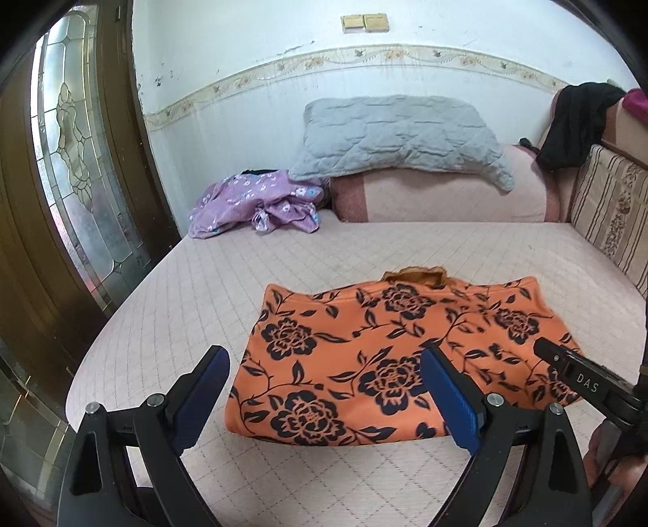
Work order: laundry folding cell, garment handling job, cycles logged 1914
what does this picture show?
A gripper's view of a folded orange cloth with black flowers lying on a light quilted seat, with cushions and other fabrics behind it.
Under 60 centimetres from the camera, the folded orange garment at (x=385, y=356)?
Yes
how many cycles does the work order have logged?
The work order has 1914 cycles logged.
The spot at (x=210, y=243) — depth?
It's 66.5 centimetres away.
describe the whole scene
A wide-angle view of a pale quilted sofa or daybed, with an orange cloth with black floral print folded in the middle and a black gripper with blue pads in the foreground. A bunched purple cloth, a grey-blue pillow and several cushions sit along the back. Behind are a white wall with a decorative border and, on the left, a dark frame with leaded glass.
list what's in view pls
A folded orange floral garment, a purple patterned cloth, a grey-blue pillow, cushions, black and pink fabric, a light padded seat, a leaded glass panel, a wall switch plate and black gripper jaws with blue pads.
